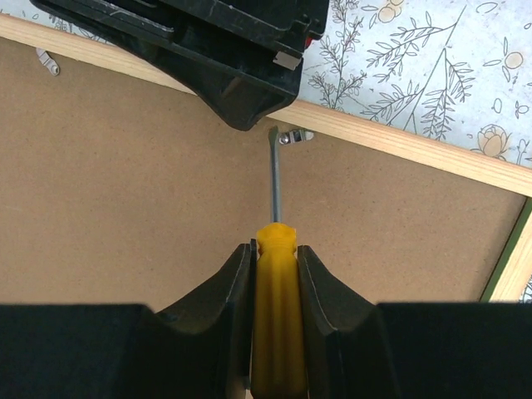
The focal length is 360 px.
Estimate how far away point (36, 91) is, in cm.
25.1
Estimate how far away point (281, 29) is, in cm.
12.2
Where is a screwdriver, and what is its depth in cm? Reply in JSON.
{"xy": [278, 373], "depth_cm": 10.0}
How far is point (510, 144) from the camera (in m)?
0.21
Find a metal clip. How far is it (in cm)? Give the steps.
Location: (47, 61)
Opposite edges: (36, 48), (58, 73)
Span in pixels = √((58 − 36)² + (73 − 48)²) = 33 px
Physical span ≈ 2.3 cm
Distance from the camera = focal length × physical span / span in pixels = 360 × 2.3 / 33 = 25.1 cm
